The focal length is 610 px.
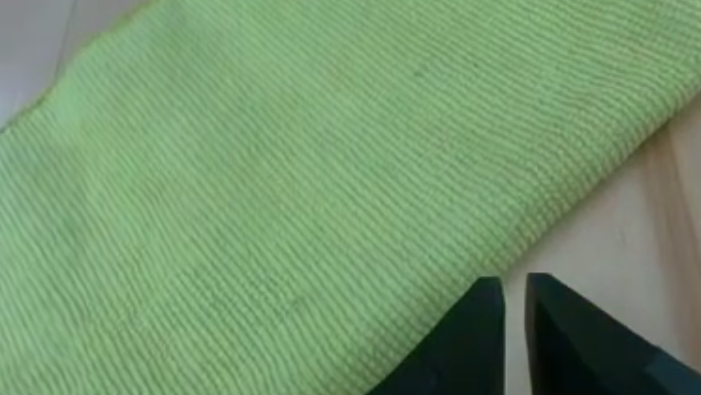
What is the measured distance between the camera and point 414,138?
0.481 feet

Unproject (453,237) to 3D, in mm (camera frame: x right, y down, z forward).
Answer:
(23, 9, 131)

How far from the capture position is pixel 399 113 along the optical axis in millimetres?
151

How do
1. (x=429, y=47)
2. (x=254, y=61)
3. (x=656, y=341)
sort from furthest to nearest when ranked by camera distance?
(x=254, y=61) → (x=429, y=47) → (x=656, y=341)

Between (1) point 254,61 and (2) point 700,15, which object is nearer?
(2) point 700,15

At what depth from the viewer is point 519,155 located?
0.435 ft

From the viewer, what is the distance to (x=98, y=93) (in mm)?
197

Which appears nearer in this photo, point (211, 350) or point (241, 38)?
point (211, 350)

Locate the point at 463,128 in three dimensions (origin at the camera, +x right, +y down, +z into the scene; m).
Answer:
(0.027, -0.016, 0.142)

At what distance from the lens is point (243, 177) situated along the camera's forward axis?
16.2 cm

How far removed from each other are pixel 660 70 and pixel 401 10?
0.233ft

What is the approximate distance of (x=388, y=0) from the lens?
0.168 m

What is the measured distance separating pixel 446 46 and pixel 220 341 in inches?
3.53

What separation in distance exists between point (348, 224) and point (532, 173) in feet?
0.145

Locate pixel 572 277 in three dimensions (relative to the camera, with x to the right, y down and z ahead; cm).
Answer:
(4.6, 1.7, 12.2)

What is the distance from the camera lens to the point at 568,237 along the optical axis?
125mm

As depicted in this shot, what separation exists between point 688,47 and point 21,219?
180mm

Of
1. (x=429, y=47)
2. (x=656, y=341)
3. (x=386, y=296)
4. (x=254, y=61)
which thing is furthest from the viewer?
(x=254, y=61)

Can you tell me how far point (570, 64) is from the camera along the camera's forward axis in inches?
5.37

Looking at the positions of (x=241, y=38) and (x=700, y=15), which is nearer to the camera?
(x=700, y=15)

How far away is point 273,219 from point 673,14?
106 mm

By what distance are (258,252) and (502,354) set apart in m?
0.087

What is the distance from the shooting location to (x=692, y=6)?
0.126 meters
